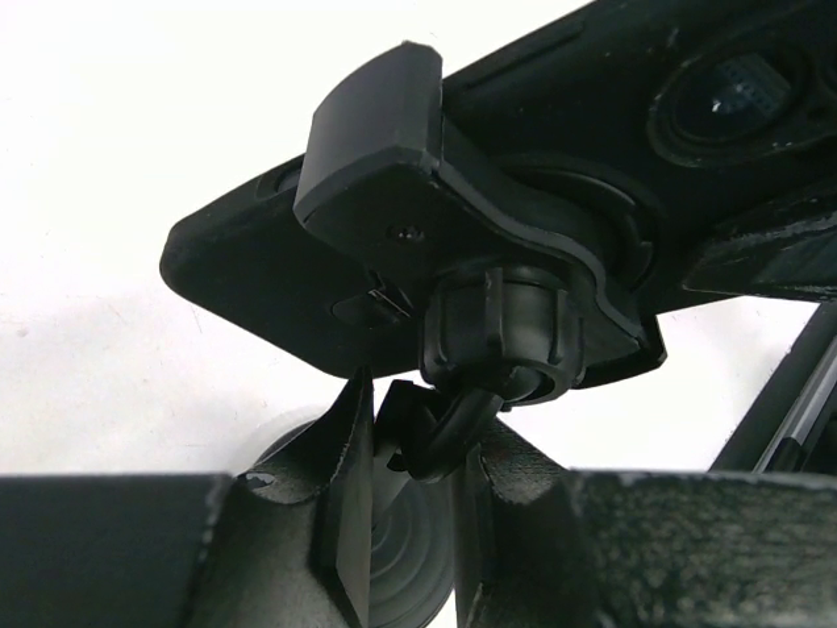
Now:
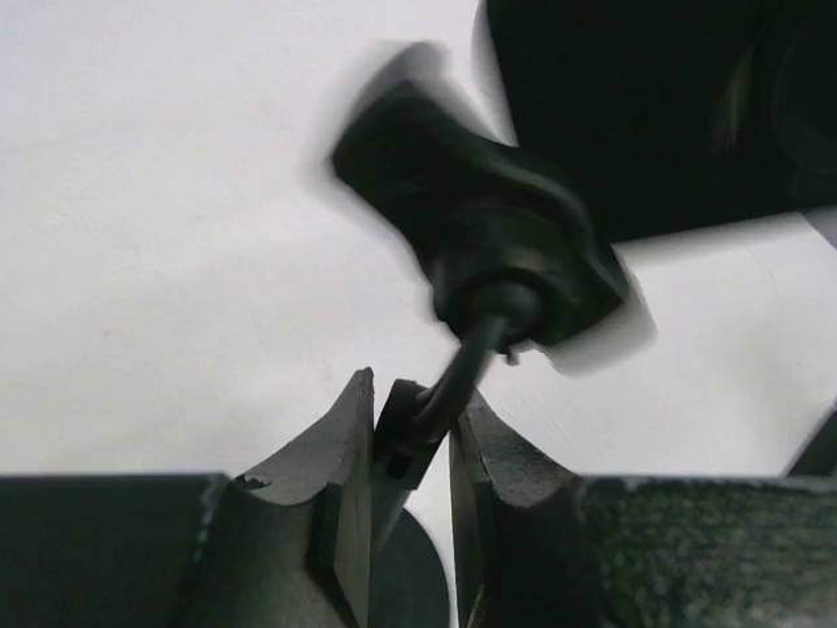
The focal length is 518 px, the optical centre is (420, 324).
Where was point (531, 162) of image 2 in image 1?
moved
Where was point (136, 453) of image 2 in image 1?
[58, 462]
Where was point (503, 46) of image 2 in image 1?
moved
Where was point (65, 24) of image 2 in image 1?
out of view
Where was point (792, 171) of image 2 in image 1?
moved
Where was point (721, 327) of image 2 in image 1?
hidden
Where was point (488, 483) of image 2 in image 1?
on the gripper
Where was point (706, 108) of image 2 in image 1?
moved
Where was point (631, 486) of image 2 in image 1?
on the gripper
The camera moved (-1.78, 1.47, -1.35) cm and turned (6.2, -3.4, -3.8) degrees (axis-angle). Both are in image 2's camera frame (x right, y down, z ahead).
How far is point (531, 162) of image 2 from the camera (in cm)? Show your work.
In image 1: it moved, so can't triangulate
Depth ≈ 10.0 cm
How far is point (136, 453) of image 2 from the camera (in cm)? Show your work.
In image 1: (58, 462)
Lens distortion: small
With the camera's turn undone = (58, 462) rotated by (-6.2, 3.4, 3.8) degrees = (81, 494)
Parallax in x = 81 - 136 = -55 px
Pixels from centre = 81 - 420 = -339 px
Depth = (focal length · move right - pixels from centre · move ahead) / parallax = (518 · (-1.78) - (-339) · (-1.35)) / (-55) = (-922.04 - 457.65) / (-55) = -1379.69 / (-55) = 25.1 cm
